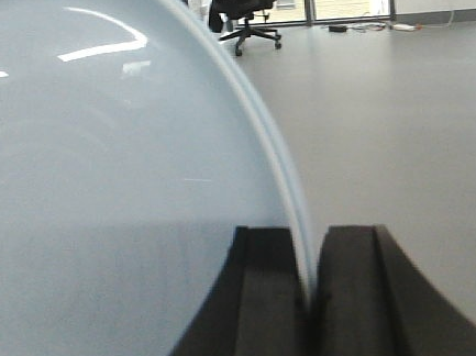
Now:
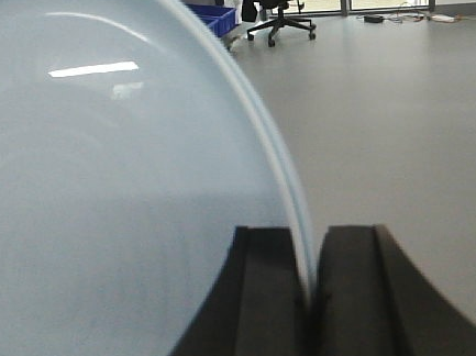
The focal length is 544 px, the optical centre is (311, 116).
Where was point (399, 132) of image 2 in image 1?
[364, 134]
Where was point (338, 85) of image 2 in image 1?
[304, 92]
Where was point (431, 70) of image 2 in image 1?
[393, 76]
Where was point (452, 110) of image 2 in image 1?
[414, 113]
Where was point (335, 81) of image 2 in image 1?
[302, 89]
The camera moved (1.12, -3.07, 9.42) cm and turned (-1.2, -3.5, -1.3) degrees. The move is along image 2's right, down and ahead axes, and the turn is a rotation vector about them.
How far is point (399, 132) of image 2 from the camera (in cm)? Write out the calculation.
Same point in image 1: (364, 134)
Lens distortion: small
Without the rotation = (364, 134) rotated by (1.2, 3.5, 1.3) degrees = (397, 124)
Parallax in y = 124 - 132 = -8 px, too small to triangulate
Depth by eye ≈ 259.5 cm
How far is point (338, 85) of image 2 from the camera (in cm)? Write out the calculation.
Same point in image 1: (304, 92)
Lens distortion: small
Without the rotation = (304, 92) rotated by (1.2, 3.5, 1.3) degrees = (338, 81)
Parallax in y = 81 - 85 = -4 px, too small to triangulate
Depth by eye ≈ 331.9 cm
